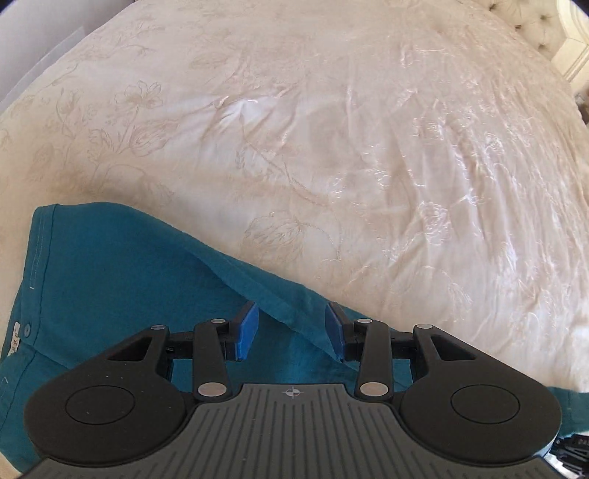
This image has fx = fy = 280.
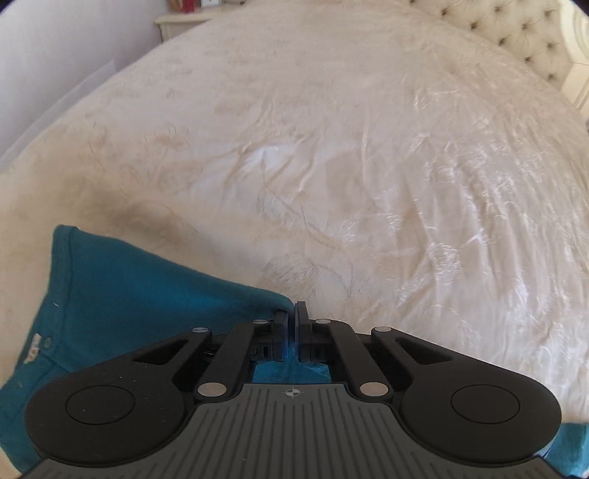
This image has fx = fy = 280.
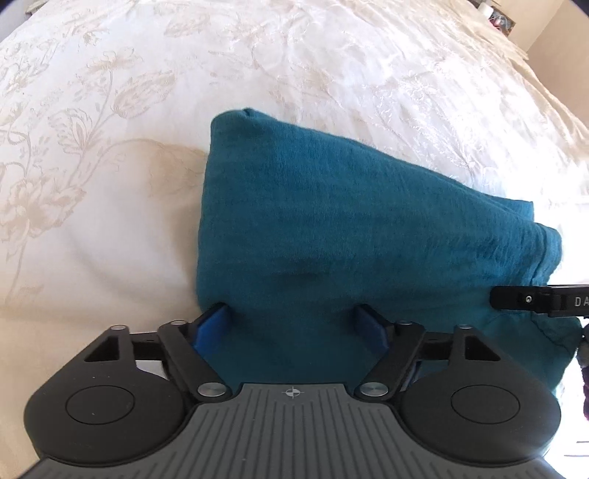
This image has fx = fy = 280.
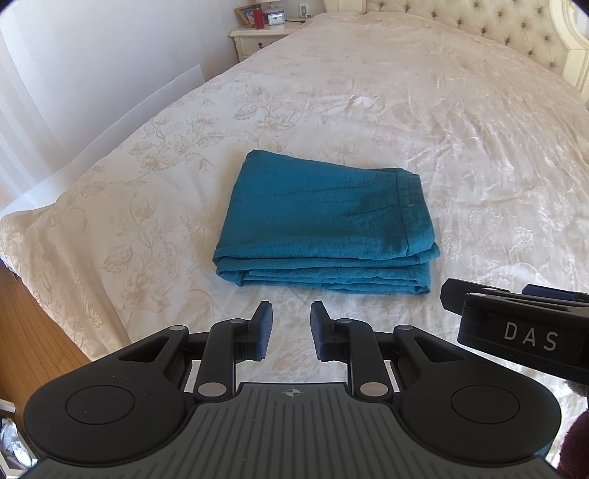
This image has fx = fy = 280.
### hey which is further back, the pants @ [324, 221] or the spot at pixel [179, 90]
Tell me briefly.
The spot at pixel [179, 90] is deeper.

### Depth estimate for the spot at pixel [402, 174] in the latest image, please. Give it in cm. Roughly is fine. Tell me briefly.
Approximately 40 centimeters.

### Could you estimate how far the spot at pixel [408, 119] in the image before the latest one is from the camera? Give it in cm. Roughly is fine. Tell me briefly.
Somewhere near 22 centimeters.

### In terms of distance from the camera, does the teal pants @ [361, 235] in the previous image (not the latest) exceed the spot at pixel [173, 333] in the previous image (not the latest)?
Yes.

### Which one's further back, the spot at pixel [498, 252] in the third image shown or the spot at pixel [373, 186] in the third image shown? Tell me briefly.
The spot at pixel [498, 252] in the third image shown, I'd say.

